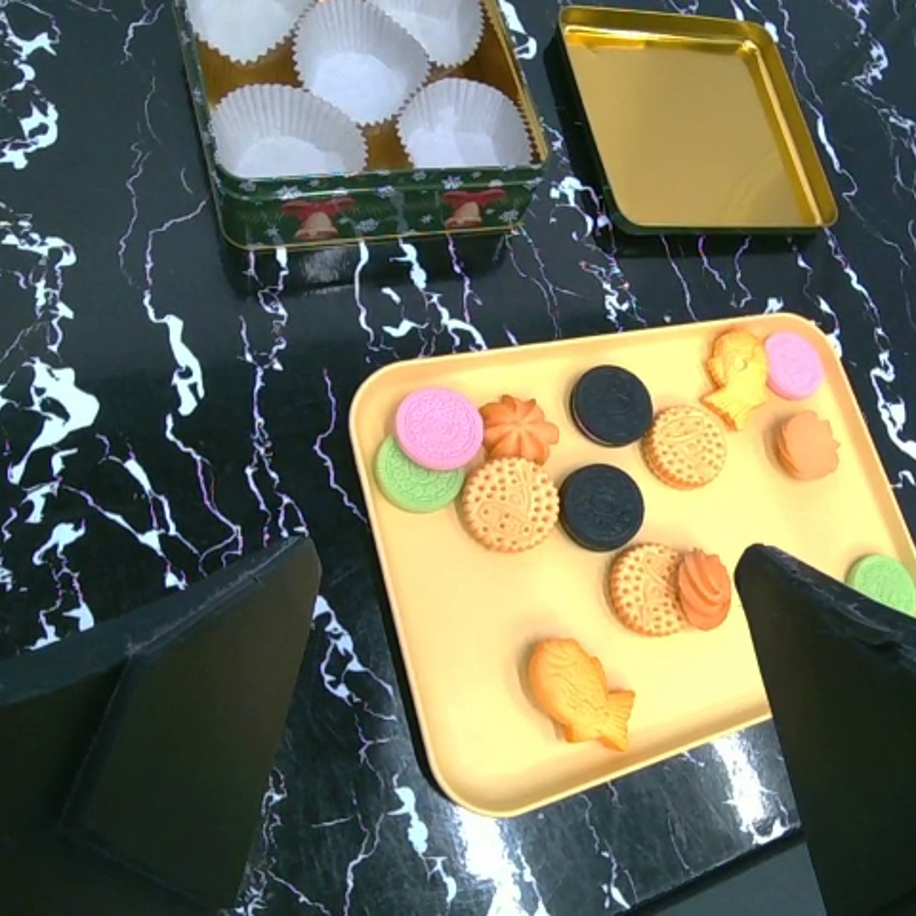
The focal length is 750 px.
Would moving the gripper left in the camera's view bring it closer to the white paper cup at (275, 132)? Answer in JSON. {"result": "yes"}
Panning which way, right or left, would be a mistake if you want the white paper cup centred in the shot? Answer in JSON. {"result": "right"}
